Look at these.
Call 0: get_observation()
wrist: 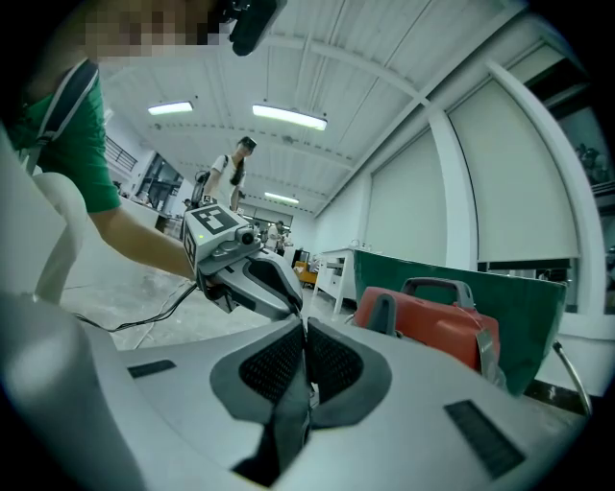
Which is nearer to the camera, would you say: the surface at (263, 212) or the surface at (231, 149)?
The surface at (231, 149).
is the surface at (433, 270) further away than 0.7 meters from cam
No.
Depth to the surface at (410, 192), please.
1.60 meters.
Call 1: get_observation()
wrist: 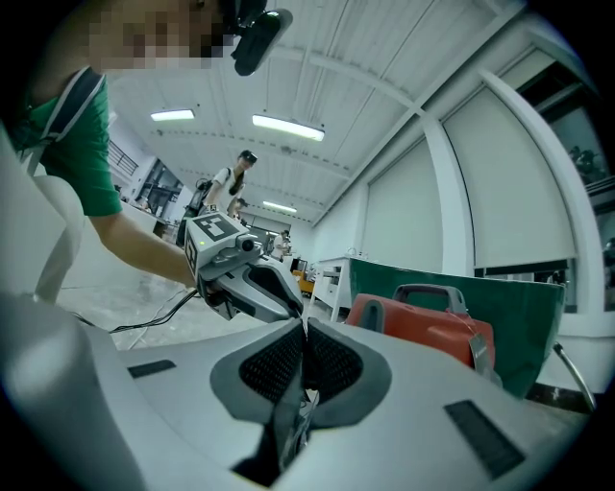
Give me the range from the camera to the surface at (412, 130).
1.38 meters.
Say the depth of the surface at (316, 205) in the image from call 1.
4.77 meters.
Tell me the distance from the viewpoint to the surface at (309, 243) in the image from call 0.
5.20 meters.
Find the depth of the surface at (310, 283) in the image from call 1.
2.76 meters.
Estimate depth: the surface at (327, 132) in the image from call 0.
2.26 meters.
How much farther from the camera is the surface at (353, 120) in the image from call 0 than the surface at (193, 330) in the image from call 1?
1.27 meters.
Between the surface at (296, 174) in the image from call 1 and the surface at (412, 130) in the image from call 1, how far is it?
2.75 meters.
